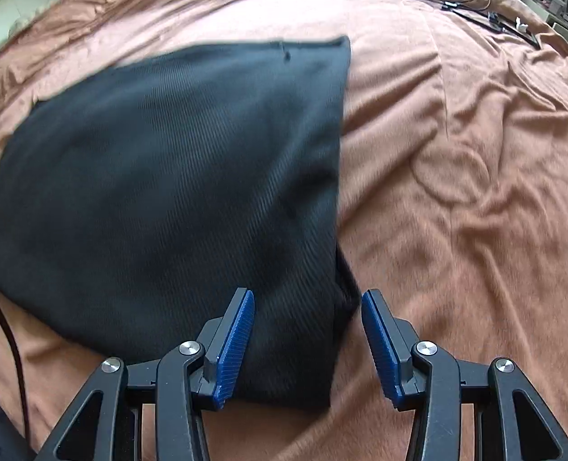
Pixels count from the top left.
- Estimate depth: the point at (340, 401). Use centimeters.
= 11.5
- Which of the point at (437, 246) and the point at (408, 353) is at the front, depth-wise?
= point at (408, 353)
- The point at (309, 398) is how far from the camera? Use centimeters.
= 11.1
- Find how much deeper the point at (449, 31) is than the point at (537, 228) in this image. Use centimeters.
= 13.0
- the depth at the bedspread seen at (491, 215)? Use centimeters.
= 14.1
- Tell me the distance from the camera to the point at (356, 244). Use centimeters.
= 14.9
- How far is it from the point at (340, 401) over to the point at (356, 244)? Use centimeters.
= 8.3
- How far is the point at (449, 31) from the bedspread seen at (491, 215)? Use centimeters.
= 30.0
